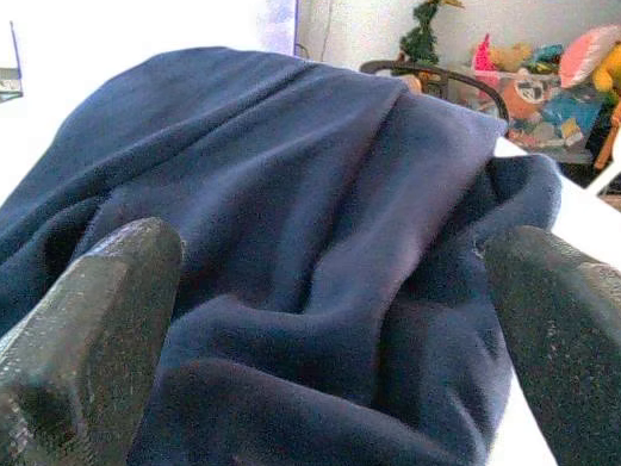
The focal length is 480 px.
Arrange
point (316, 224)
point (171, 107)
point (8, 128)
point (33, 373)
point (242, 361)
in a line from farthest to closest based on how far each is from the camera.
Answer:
point (8, 128) > point (171, 107) > point (316, 224) > point (242, 361) > point (33, 373)

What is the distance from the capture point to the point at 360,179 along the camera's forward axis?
6.69 inches

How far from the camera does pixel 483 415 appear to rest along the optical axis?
0.373 ft

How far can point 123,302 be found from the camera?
6.9cm

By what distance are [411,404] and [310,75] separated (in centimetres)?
12.8

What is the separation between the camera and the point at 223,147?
0.172 metres

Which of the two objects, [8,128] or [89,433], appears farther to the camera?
[8,128]

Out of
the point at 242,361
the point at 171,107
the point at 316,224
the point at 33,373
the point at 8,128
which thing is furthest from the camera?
the point at 8,128

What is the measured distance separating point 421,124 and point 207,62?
10.9 cm

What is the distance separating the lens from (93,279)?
0.070 meters

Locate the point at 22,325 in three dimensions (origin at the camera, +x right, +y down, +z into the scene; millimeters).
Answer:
(-39, 13, 64)

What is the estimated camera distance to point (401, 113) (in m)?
0.183

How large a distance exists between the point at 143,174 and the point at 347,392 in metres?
0.101

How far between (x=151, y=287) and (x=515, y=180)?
0.456 ft

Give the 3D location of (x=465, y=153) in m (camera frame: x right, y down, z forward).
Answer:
(0.054, -0.028, 0.170)

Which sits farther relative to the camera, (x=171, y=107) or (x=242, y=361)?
(x=171, y=107)

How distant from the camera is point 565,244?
8.7 cm

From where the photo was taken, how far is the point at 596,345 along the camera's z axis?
68 millimetres

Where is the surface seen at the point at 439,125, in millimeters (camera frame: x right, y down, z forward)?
(46, -39, 176)

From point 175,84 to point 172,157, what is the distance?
2.49 inches

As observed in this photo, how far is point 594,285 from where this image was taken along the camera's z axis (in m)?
0.073

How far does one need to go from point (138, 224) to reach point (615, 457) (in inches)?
3.33

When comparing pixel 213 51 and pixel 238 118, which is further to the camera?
pixel 213 51
